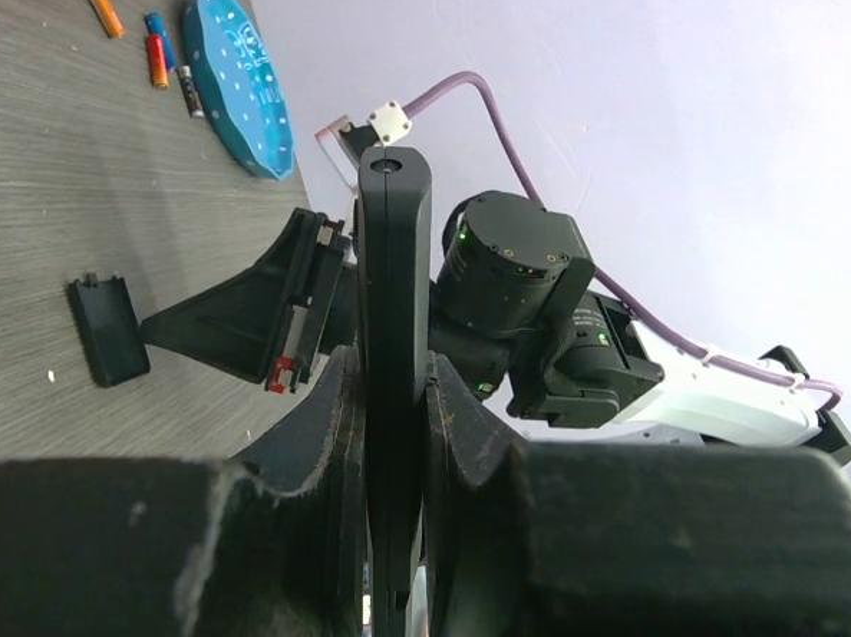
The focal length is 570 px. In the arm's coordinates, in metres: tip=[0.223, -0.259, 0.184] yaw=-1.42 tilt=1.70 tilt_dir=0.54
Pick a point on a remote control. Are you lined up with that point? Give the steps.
Remote control: pixel (111, 332)
Where the gripper would land, going straight down: left of the image
Gap right in the image ≈ 0.015 m
Gap up in the image ≈ 0.134 m
Image right, in the arm's axes = (cos(yaw), sin(yaw)) = (cos(-1.42), sin(-1.42)) = (0.150, -0.989)
Image up, in the arm's axes = (-sin(yaw), cos(yaw)) = (0.989, 0.150)
Move = gap right × image right + gap up × image up = 0.015 × (0.150, -0.989) + 0.134 × (0.989, 0.150) = (0.135, 0.005) m
Target = tip + move = (0.223, -0.259) + (0.135, 0.005) = (0.358, -0.254) m
Distance to move = √(0.135² + 0.005²) = 0.135 m
Lined up (within 0.02 m)? 0.135 ≥ 0.02, so no
